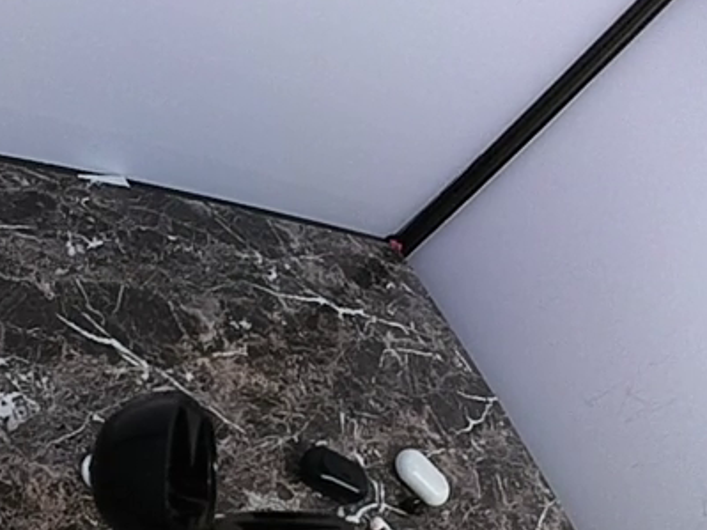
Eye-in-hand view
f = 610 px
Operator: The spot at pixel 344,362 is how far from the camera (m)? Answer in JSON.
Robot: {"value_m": 0.636}
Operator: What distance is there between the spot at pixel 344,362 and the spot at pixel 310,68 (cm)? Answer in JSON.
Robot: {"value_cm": 31.6}
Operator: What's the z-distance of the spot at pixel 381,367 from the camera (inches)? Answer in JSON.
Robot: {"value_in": 26.9}
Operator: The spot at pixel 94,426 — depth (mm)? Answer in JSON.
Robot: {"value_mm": 359}
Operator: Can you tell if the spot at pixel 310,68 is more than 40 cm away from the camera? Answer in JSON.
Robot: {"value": true}
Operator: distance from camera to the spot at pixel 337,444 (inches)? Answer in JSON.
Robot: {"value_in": 20.9}
